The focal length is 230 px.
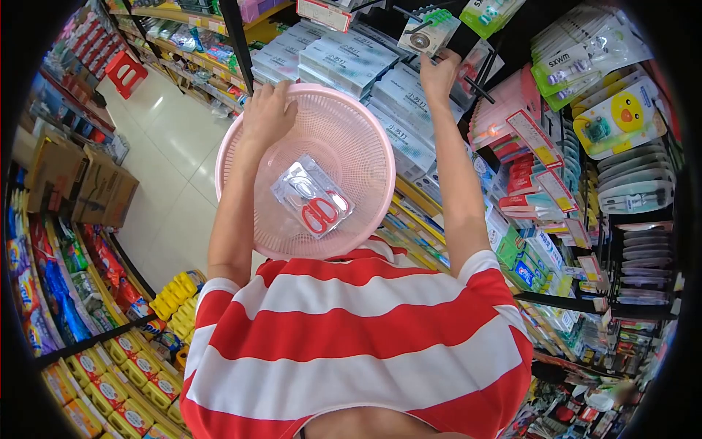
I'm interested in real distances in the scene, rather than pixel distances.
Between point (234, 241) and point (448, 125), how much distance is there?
14.46 inches

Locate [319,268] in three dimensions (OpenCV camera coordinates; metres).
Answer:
(-0.040, 0.063, 0.294)

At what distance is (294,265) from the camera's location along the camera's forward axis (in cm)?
28.7

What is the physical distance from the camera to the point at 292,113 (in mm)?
320

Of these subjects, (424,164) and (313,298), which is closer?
(313,298)

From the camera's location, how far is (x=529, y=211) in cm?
38.9

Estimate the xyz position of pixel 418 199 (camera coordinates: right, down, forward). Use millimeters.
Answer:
(199, -62, 629)

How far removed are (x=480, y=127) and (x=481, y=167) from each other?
6.84 inches

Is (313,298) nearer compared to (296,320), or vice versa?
(296,320)

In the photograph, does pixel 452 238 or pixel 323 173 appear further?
pixel 323 173

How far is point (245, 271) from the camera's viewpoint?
0.321 metres

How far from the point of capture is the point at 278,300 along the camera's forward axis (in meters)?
0.233

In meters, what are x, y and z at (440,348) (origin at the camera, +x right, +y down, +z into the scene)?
(0.084, 0.118, 0.171)

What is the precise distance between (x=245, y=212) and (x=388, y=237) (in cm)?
101.5

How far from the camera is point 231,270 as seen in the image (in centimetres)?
28.7

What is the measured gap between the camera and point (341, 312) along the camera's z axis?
0.222 metres

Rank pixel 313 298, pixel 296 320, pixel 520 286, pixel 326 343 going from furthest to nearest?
1. pixel 520 286
2. pixel 313 298
3. pixel 296 320
4. pixel 326 343

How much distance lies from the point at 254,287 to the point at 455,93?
0.681 meters

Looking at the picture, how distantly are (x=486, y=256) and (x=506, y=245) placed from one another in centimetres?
45.1

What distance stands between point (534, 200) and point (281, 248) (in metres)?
0.536

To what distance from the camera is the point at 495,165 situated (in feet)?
1.907

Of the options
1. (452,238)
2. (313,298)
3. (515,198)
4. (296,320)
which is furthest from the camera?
(515,198)

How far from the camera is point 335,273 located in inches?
11.52
